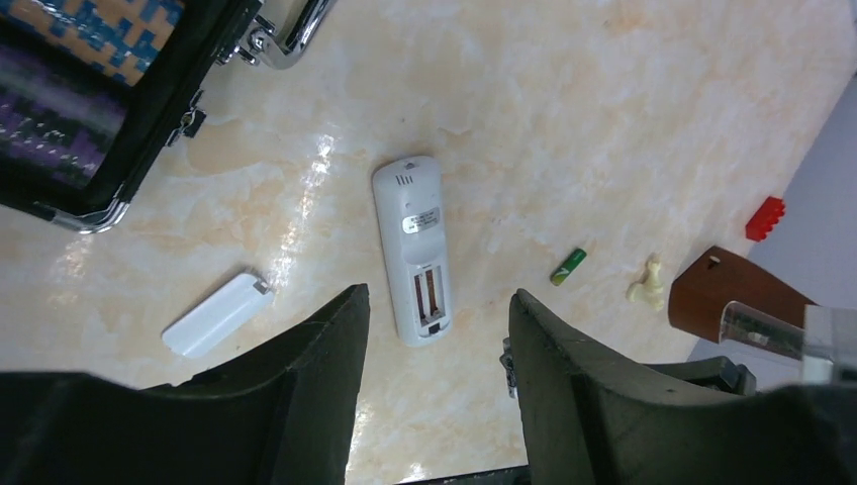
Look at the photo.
How far away from the fingertips is the green battery? Give it in centimetres. Round it. Answer: 30
